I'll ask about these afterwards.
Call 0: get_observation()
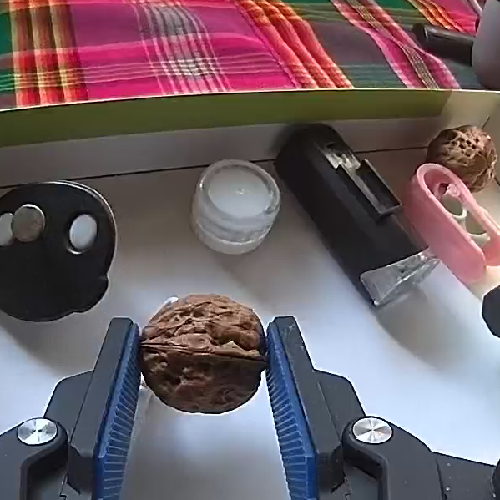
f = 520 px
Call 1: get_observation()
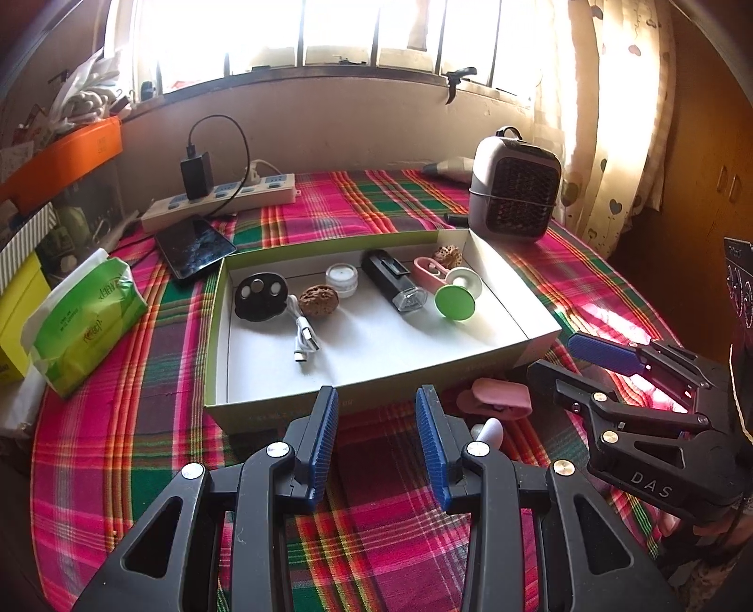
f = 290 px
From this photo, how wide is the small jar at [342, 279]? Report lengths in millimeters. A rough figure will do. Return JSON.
{"value_mm": 27}

